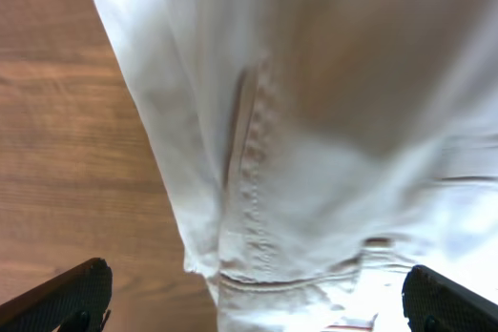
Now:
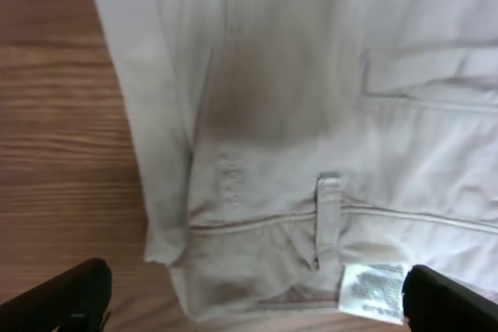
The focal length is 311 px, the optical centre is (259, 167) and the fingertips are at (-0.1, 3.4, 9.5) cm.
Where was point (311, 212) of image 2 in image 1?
[351, 272]
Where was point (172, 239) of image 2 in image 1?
[207, 262]
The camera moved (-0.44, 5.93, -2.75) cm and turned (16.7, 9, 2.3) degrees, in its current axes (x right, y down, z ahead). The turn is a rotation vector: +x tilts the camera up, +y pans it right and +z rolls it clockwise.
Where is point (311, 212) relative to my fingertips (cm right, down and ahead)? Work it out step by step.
In image 1: (351, 272)
Lens distortion: small
Without the rotation = (351, 272) rotated by (-16.7, -9, -2.3) degrees = (316, 377)
Disparity in y = 377 - 212 = 165 px
Pixels from centre = 377 - 167 = 210 px
Depth = (focal length * move down - pixels from centre * move ahead) / disparity = (311 * 5.93 - 210 * (-2.75)) / 165 = (1844.23 - (-577.5)) / 165 = 2421.73 / 165 = 14.7 cm
Right of the camera = (x - centre x) * depth / focal length = (311 - 259) * 14.7 / 311 = 2.5 cm
Down from the camera = (y - centre y) * depth / focal length = (212 - 167) * 14.7 / 311 = 2.1 cm
From the fingertips = (right, down, depth) - fingertips = (2.5, 2.1, 14.7) - (-0.1, 3.4, 9.5) = (2.6, -1.3, 5.2) cm
Between the fingers? no
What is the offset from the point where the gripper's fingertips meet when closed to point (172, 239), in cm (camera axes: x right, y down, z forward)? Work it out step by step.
In image 1: (207, 262)
Lens distortion: small
Without the rotation = (207, 262) rotated by (-16.7, -9, -2.3) degrees = (149, 385)
Disparity in y = 385 - 239 = 146 px
Pixels from centre = 385 - 167 = 218 px
Depth = (focal length * move down - pixels from centre * move ahead) / disparity = (311 * 5.93 - 218 * (-2.75)) / 146 = (1844.23 - (-599.5)) / 146 = 2443.73 / 146 = 16.7 cm
Right of the camera = (x - centre x) * depth / focal length = (172 - 259) * 16.7 / 311 = -4.7 cm
Down from the camera = (y - centre y) * depth / focal length = (239 - 167) * 16.7 / 311 = 3.9 cm
From the fingertips = (right, down, depth) - fingertips = (-4.7, 3.9, 16.7) - (-0.1, 3.4, 9.5) = (-4.6, 0.5, 7.2) cm
Between the fingers? no
